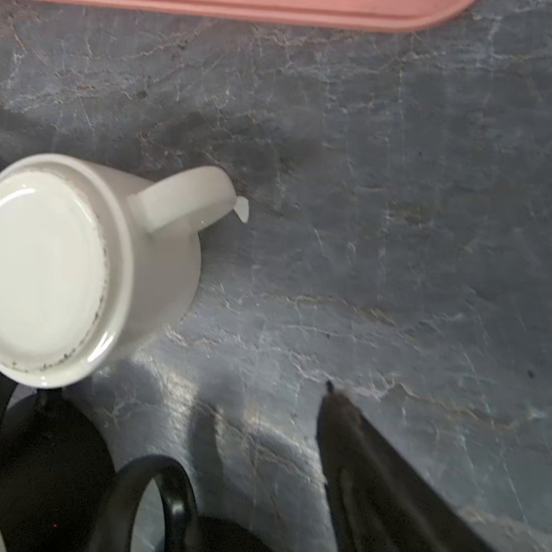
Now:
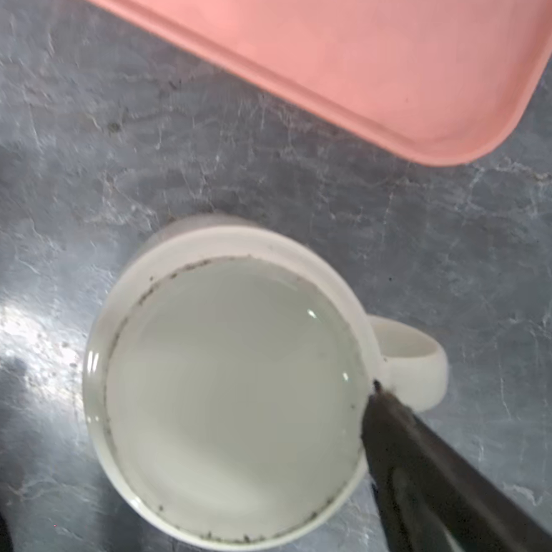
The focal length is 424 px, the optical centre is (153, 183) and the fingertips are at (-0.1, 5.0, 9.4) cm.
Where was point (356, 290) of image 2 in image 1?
[384, 174]
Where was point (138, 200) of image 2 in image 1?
[169, 145]
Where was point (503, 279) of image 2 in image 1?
out of view
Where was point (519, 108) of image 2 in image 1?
out of view
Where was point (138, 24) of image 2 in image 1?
[145, 7]
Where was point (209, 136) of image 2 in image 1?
[217, 76]
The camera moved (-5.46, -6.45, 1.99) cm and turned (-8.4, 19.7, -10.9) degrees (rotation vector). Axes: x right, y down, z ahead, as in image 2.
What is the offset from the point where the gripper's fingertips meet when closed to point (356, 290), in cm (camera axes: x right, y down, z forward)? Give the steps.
Same point in image 1: (384, 174)
Lens distortion: small
Without the rotation = (384, 174) rotated by (8.4, -19.7, 10.9) degrees = (224, 142)
Disparity in y = 142 - 290 = -148 px
Pixels from centre = 142 - 183 = -41 px
Depth = (focal length × move down - pixels from centre × move ahead) / disparity = (424 × (-6.45) - (-41) × 1.99) / (-148) = (-2734.8 - (-81.59)) / (-148) = -2653.21 / (-148) = 17.9 cm
Right of the camera ≈ 8.5 cm
Down from the camera ≈ 4.2 cm
Offset = (right, down, depth) - fingertips = (8.5, 4.2, 17.9) - (-0.1, 5.0, 9.4) = (8.6, -0.8, 8.5) cm
If I closed now, would that point be between the fingertips? no
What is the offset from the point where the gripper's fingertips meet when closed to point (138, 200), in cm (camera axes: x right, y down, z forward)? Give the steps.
Same point in image 1: (169, 145)
Lens distortion: small
Without the rotation = (169, 145) rotated by (8.4, -19.7, 10.9) degrees = (32, 67)
Disparity in y = 67 - 200 = -133 px
Pixels from centre = 67 - 183 = -116 px
Depth = (focal length × move down - pixels from centre × move ahead) / disparity = (424 × (-6.45) - (-116) × 1.99) / (-133) = (-2734.8 - (-230.84)) / (-133) = -2503.96 / (-133) = 18.8 cm
Right of the camera = (x - centre x) × depth / focal length = (138 - 153) × 18.8 / 424 = -0.7 cm
Down from the camera = (y - centre y) × depth / focal length = (200 - 183) × 18.8 / 424 = 0.8 cm
Offset = (right, down, depth) - fingertips = (-0.7, 0.8, 18.8) - (-0.1, 5.0, 9.4) = (-0.6, -4.2, 9.4) cm
If I closed now, would that point be between the fingertips? no
